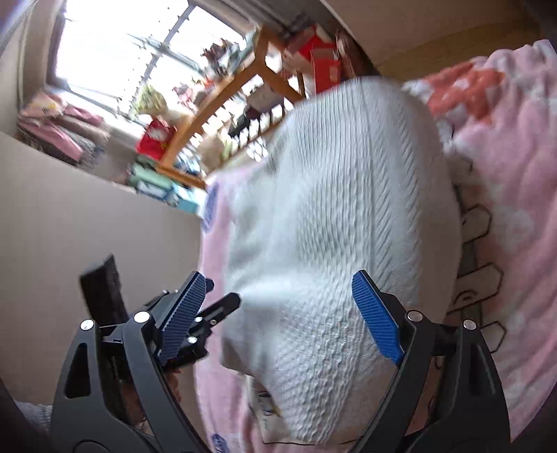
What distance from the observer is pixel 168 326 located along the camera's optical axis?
0.071 meters

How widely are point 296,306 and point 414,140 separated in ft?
0.582

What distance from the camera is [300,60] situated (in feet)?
3.141

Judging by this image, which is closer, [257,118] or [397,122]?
[397,122]

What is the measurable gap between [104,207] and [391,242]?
1370mm

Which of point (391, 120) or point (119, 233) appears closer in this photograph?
point (391, 120)

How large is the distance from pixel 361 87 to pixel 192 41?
1565 mm

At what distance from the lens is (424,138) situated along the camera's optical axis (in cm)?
14.6

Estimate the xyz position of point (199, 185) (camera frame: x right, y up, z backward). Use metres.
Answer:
(-0.640, 0.242, -1.643)

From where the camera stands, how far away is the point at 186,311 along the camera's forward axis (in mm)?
87

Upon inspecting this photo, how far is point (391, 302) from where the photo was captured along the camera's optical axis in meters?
0.082

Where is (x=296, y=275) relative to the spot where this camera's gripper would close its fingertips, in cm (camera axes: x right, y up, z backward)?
(1.5, -2.1, -7.1)

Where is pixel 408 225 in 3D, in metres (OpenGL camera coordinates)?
(0.089, -0.007, -0.130)

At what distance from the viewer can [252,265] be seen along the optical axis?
26.6cm

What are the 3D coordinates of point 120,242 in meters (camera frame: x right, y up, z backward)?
(-0.920, -0.160, -0.999)

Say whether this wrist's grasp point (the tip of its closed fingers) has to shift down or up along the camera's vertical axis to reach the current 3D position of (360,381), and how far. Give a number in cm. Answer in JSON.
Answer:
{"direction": "down", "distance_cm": 7.6}

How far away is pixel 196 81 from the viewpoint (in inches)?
44.27

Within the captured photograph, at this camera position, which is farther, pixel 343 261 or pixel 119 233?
pixel 119 233

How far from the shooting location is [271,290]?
8.80 inches

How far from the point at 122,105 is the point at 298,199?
219.9 cm

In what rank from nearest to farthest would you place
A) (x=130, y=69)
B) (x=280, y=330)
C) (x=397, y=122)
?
(x=397, y=122)
(x=280, y=330)
(x=130, y=69)

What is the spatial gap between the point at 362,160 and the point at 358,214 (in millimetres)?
46

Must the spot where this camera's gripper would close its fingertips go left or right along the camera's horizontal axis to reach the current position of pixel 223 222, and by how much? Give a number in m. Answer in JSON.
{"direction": "left", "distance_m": 0.118}

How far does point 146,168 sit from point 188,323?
2.304 metres

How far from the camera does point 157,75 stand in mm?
1267

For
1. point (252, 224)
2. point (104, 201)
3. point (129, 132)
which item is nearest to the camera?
point (252, 224)

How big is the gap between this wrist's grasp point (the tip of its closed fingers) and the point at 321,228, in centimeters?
6.8
